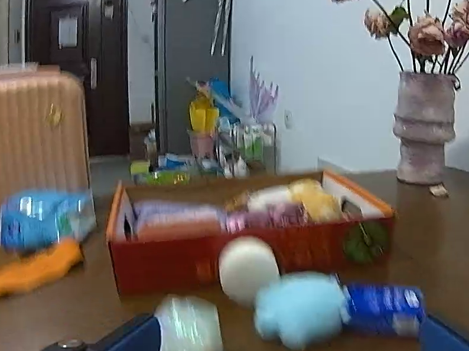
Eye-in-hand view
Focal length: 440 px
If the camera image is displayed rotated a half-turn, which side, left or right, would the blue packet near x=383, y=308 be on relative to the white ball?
left

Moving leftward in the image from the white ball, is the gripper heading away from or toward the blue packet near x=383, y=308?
away from

